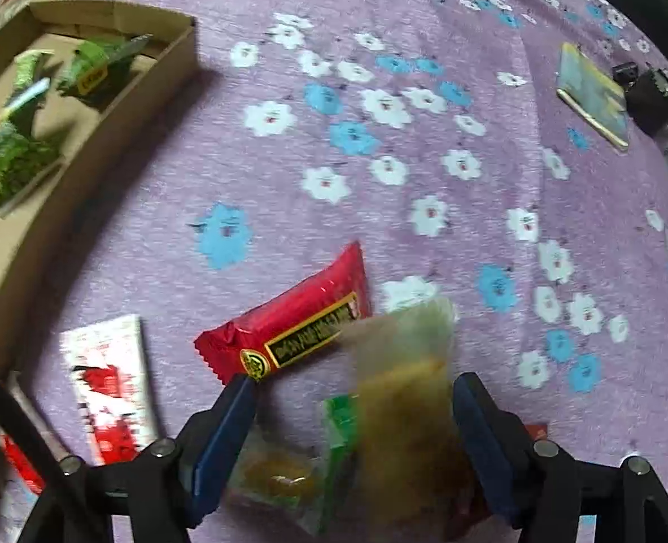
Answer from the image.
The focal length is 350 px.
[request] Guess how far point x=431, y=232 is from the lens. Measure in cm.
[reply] ~15.1 centimetres
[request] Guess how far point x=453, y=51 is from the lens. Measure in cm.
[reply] ~19.4 centimetres
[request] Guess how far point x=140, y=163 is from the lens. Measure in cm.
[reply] ~14.5 centimetres
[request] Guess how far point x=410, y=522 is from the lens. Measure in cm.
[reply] ~11.6 centimetres
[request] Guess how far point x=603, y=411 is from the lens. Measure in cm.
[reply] ~13.9 centimetres
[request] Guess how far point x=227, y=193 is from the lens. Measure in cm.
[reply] ~14.6 centimetres
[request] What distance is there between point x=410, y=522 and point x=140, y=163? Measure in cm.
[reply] ~20.4 centimetres
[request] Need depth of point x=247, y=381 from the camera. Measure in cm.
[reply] ~10.7 centimetres
